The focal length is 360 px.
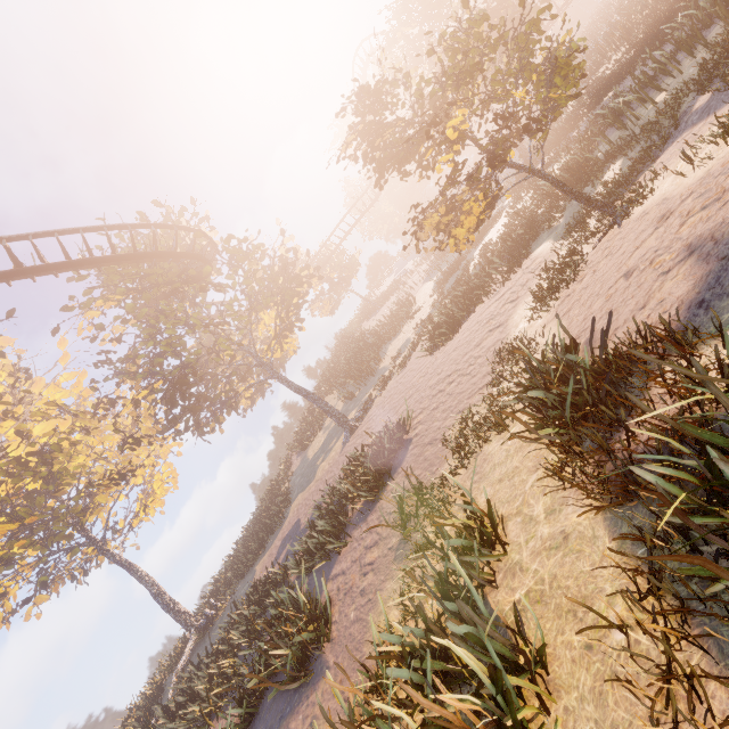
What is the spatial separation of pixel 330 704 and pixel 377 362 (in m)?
25.1

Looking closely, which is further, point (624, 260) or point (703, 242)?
point (624, 260)

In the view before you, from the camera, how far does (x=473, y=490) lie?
7527 millimetres

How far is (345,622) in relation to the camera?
7.97m

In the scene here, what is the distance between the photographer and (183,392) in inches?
810

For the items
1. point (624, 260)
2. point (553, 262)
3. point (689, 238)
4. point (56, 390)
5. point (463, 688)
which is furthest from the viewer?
point (56, 390)

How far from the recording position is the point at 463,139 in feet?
27.1

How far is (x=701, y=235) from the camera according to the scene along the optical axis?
220 inches

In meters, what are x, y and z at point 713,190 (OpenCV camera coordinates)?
(5.79, -2.88, 6.04)

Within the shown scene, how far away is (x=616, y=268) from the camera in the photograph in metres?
7.83

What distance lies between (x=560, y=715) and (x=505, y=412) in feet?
10.4

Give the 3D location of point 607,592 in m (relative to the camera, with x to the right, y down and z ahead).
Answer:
(2.28, 2.14, 3.42)

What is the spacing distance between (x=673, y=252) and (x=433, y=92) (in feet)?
20.4

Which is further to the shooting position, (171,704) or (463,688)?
(171,704)

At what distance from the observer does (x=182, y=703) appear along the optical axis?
14.8 m

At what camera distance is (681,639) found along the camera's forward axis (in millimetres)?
2459

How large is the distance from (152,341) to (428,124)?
1699 cm

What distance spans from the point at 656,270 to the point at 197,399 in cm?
2077

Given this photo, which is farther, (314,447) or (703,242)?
(314,447)

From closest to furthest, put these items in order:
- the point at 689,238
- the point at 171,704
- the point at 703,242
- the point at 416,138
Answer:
the point at 703,242, the point at 689,238, the point at 416,138, the point at 171,704

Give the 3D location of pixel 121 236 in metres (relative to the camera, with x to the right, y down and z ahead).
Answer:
(-14.90, -7.85, 22.33)

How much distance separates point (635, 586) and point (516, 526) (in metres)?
2.28

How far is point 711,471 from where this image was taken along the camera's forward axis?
284cm
